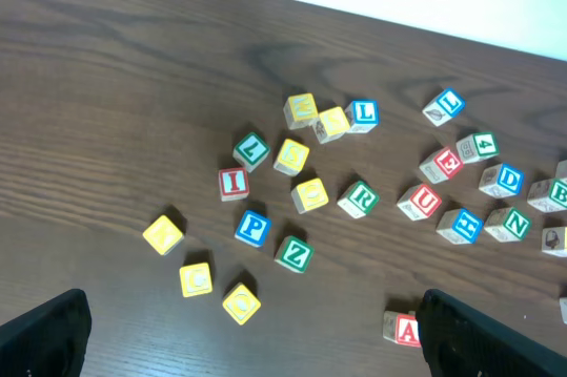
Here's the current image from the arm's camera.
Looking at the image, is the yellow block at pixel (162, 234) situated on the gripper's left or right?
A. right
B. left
B

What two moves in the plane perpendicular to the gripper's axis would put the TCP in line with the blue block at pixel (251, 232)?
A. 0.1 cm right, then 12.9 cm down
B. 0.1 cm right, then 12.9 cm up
A

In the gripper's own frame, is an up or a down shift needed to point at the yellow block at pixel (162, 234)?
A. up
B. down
B

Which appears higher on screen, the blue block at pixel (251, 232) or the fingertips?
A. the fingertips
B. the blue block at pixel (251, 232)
B

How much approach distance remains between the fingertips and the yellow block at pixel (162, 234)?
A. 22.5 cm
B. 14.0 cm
A

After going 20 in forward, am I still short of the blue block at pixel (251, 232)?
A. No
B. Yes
A

